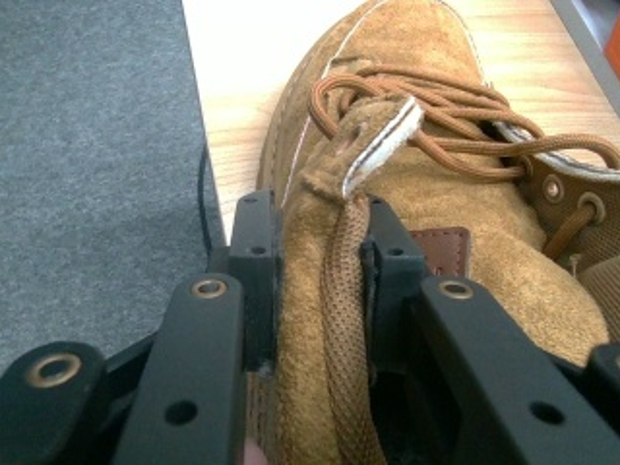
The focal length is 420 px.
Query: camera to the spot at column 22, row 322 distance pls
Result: 0.73 m.
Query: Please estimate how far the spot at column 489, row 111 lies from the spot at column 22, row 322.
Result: Roughly 0.84 m in a straight line.
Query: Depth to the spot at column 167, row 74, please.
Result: The camera is 0.96 m from the spot at column 167, row 74.
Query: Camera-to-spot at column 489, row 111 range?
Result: About 0.17 m.
